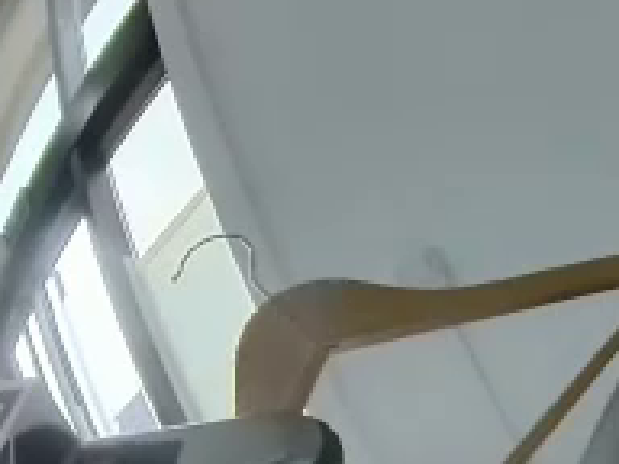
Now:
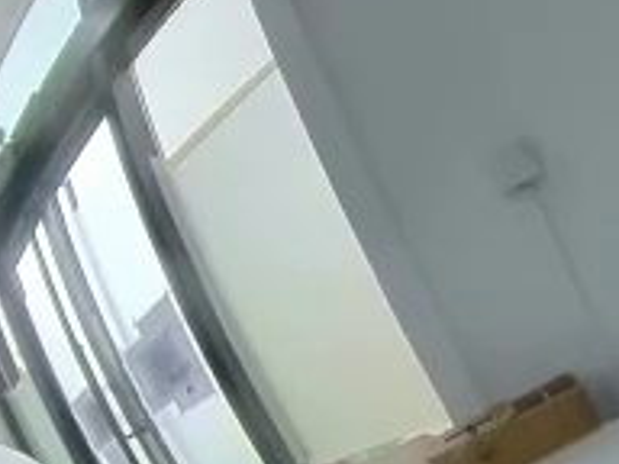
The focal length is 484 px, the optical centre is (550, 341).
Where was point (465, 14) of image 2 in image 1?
[368, 120]
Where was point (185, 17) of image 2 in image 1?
[150, 121]
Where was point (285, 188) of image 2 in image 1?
[239, 291]
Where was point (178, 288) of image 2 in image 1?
[150, 385]
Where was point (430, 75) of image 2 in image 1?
[337, 187]
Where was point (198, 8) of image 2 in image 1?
[159, 112]
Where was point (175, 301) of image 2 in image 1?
[148, 397]
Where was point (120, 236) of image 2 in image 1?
[100, 331]
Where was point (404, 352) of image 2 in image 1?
out of view
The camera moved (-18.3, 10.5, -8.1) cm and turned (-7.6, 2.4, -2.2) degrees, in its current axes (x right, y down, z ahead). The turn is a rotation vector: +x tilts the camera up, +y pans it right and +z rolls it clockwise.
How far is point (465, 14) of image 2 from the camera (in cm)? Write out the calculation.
In image 1: (368, 120)
Lens distortion: too large to triangulate
Estimated depth ~ 80.6 cm
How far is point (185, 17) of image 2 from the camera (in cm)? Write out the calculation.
In image 1: (150, 121)
Lens distortion: too large to triangulate
Estimated depth ~ 129.2 cm
